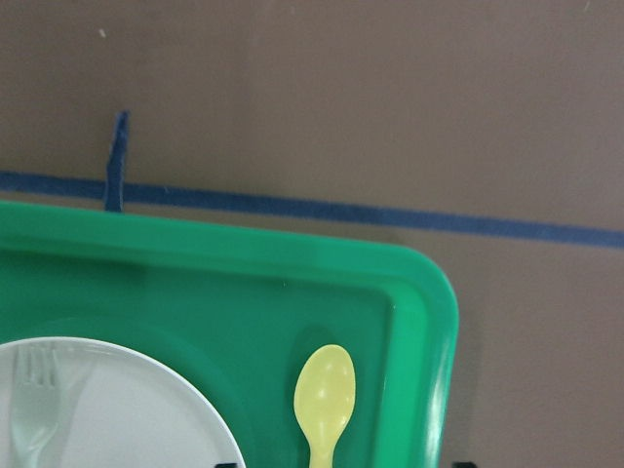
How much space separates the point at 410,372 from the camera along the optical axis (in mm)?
243

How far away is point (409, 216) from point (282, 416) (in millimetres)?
132

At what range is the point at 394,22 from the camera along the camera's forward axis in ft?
0.80

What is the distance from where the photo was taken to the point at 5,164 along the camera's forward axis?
23.3 centimetres

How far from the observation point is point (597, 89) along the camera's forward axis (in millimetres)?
253

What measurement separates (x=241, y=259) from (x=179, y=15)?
0.13 m

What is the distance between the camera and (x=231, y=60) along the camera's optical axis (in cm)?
23.5

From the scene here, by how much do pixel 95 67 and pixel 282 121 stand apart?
0.10 metres

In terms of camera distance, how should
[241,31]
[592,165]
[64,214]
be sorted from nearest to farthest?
[64,214] → [241,31] → [592,165]

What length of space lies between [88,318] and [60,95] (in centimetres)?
11.7

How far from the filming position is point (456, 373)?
0.26 meters

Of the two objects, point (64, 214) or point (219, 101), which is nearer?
point (64, 214)

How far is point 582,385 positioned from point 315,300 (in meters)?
0.17

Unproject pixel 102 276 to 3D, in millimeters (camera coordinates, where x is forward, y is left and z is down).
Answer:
(239, 111, 21)

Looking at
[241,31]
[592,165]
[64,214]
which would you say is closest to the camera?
[64,214]

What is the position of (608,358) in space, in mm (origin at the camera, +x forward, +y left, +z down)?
(267, -176, 73)

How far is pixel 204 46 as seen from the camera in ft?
0.77

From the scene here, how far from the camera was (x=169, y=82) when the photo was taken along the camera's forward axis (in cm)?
23.4

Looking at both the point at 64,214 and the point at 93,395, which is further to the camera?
the point at 93,395

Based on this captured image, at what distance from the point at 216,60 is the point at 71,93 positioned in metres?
0.08

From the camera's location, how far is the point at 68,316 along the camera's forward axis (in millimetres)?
240

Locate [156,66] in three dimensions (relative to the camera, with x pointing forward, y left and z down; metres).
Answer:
(0.233, 0.080, -0.087)

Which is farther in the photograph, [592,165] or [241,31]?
[592,165]
